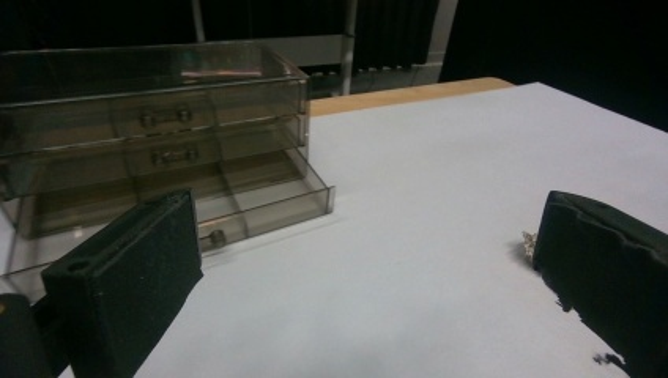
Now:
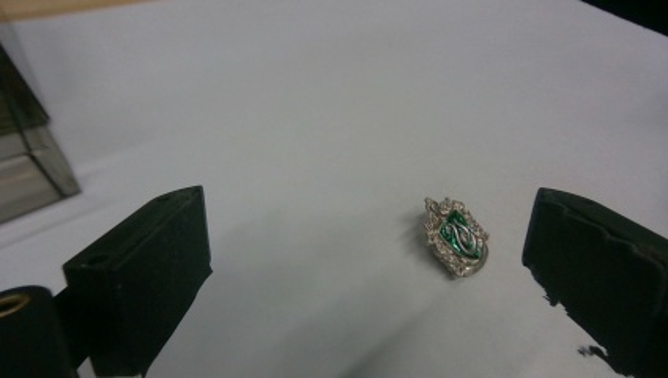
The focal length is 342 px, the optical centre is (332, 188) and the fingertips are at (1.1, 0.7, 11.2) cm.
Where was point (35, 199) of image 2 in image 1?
[309, 213]
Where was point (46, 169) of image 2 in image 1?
[317, 199]
